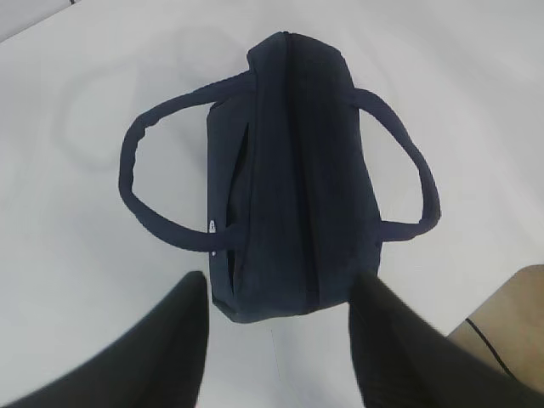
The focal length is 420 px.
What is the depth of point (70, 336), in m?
0.442
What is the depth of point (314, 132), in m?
0.335
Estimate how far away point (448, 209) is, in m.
0.530
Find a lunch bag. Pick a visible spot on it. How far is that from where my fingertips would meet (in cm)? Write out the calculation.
Where the fingertips would meet: at (279, 300), depth ≈ 12.0 cm
Lunch bag: at (289, 170), depth ≈ 32.4 cm
Forward = object depth - fingertip depth = 32.4 - 12.0 = 20.4 cm
Right of the fingertips ≈ 1.1 cm
Down from the fingertips ≈ -4.7 cm
Straight-line distance = sqrt(forward^2 + right^2 + down^2) = sqrt(20.4^2 + 1.1^2 + (-4.7)^2) = 21.0 cm
